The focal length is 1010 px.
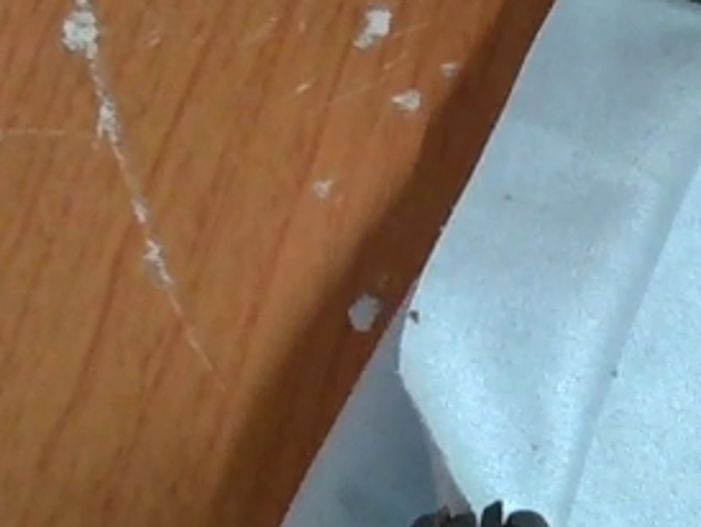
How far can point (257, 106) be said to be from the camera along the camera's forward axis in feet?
0.460

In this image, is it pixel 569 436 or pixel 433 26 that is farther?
pixel 433 26

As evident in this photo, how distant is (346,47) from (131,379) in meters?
0.054

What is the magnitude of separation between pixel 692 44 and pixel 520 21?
0.025 meters

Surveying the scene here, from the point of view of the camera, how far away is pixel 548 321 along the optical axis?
126mm

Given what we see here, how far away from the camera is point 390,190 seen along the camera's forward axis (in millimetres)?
140

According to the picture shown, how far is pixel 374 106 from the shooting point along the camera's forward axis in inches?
5.57

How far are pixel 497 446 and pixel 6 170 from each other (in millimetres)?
73

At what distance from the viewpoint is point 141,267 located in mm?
136

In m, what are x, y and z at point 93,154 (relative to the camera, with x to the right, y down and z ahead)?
(-0.034, -0.015, 0.137)

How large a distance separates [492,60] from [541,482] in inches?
2.41

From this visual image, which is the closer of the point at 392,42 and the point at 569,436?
the point at 569,436

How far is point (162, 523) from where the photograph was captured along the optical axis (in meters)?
0.132

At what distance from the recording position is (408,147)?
14.1 cm

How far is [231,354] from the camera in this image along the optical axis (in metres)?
0.135

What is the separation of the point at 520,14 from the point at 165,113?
5.3 centimetres

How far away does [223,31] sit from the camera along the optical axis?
0.141 metres

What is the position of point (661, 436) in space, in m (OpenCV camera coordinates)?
(0.044, 0.024, 0.139)

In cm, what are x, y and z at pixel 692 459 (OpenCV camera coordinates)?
(4.8, 2.8, 13.9)
